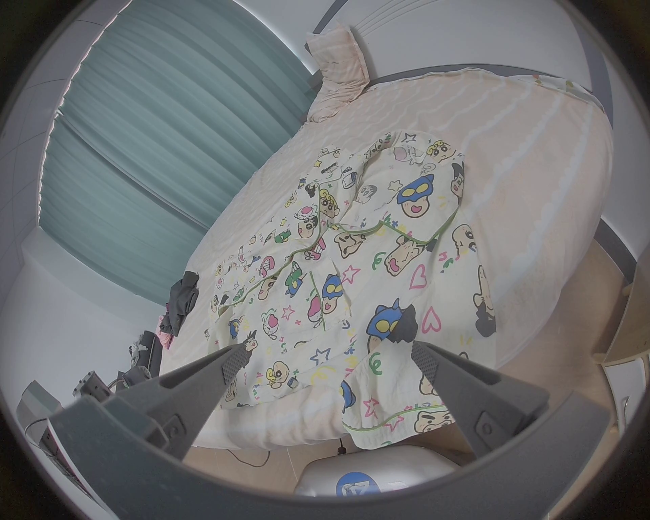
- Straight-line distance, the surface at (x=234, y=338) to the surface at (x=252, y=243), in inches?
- Looks like 9.6 in.
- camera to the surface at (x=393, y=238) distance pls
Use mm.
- It's roughly 180 mm from the lens.
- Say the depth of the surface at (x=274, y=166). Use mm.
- Its depth is about 821 mm.
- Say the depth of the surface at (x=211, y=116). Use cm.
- About 99.3 cm from the camera.
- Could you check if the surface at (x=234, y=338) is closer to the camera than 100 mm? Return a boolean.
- False
